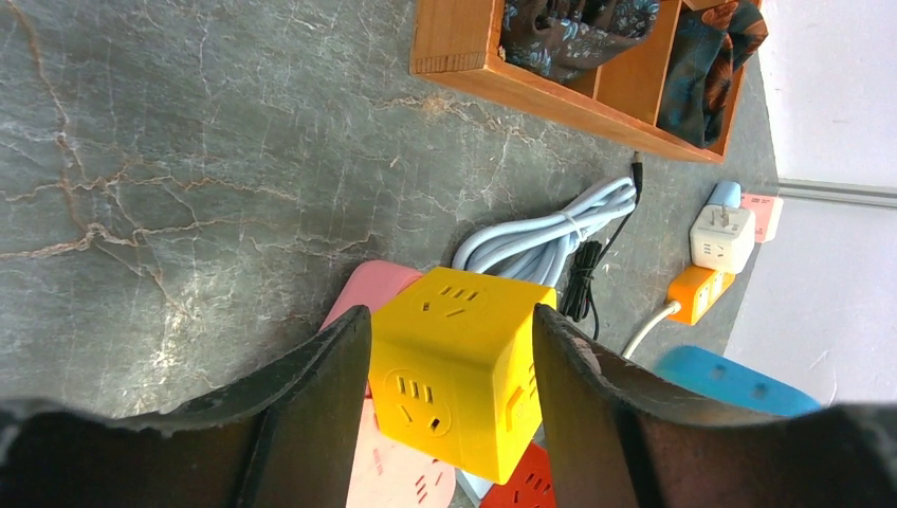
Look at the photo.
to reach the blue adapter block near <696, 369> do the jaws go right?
Yes.
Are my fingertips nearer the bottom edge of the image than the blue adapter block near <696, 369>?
No.
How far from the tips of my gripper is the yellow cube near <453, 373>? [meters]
From the end effector fingertips to the yellow cube near <453, 373> it is 0.023 m.
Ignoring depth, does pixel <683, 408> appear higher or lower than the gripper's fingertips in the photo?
Pixel <683, 408> is lower in the photo.
